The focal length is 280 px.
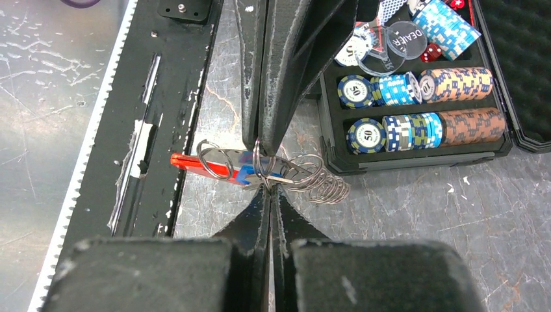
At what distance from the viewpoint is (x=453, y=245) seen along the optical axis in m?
0.333

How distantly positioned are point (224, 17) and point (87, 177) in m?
0.280

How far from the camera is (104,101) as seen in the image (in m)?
0.359

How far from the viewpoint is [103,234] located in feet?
1.051

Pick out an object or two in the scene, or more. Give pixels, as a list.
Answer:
- red strip (190, 162)
- keyring (320, 183)

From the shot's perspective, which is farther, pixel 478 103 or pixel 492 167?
pixel 492 167

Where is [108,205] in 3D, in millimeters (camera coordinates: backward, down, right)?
(-328, 57, -195)

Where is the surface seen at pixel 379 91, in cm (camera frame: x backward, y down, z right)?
(-31.3, -7.3, 11.8)

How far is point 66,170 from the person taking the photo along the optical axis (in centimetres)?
33.8

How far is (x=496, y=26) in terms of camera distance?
0.346 metres

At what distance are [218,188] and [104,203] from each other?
134mm

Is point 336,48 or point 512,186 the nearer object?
point 336,48

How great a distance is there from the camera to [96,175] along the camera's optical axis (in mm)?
336

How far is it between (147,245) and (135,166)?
1.131 feet

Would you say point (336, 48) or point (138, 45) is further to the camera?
point (138, 45)

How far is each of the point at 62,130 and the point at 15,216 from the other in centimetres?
11.0

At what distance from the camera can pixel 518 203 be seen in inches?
13.67

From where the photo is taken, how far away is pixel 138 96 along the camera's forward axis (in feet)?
1.190
